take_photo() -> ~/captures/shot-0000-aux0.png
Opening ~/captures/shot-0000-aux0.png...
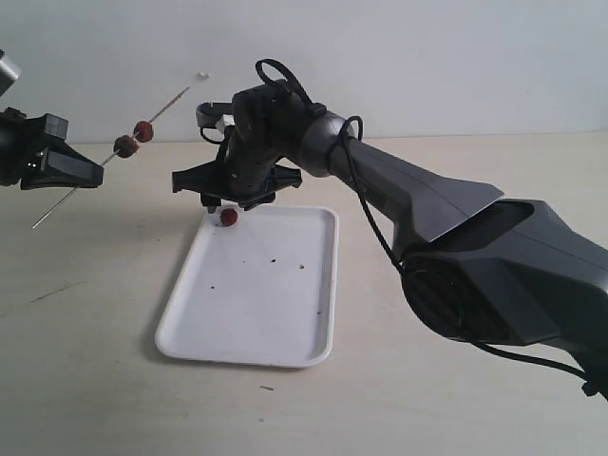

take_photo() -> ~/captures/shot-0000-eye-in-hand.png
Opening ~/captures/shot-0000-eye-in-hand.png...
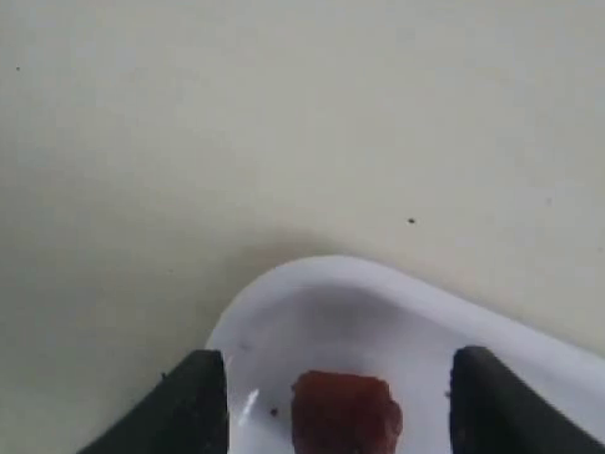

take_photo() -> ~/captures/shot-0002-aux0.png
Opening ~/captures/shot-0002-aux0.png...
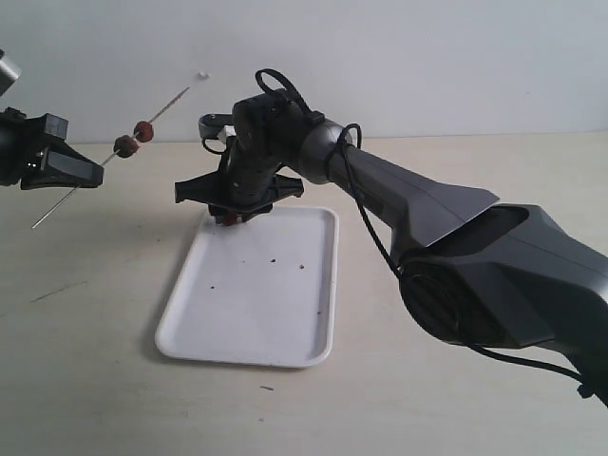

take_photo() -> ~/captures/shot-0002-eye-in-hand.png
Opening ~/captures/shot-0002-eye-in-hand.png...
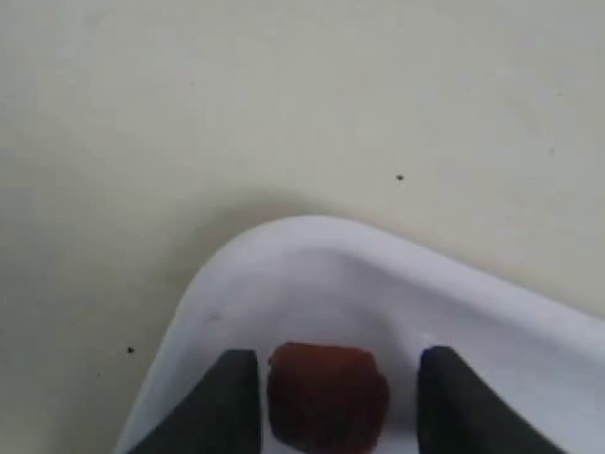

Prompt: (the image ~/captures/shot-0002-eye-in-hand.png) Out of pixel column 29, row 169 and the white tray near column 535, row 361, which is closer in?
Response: The white tray near column 535, row 361.

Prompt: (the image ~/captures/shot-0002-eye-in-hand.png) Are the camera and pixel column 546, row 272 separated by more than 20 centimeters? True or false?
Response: False.

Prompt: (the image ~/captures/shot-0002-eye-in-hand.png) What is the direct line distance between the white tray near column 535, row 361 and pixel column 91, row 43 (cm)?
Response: 13.1 centimeters.

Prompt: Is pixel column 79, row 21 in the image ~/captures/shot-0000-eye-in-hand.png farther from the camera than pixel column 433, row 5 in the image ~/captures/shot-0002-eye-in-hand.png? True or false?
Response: True.

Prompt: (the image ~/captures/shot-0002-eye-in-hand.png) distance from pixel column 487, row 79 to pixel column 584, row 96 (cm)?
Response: 2.1 centimeters.

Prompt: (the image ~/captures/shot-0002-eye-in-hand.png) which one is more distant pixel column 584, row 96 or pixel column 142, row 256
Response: Pixel column 142, row 256.

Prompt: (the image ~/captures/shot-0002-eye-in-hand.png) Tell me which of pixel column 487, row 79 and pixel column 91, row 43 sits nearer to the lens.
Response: Pixel column 487, row 79.

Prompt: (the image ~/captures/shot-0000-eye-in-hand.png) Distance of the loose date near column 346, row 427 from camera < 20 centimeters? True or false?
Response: True.

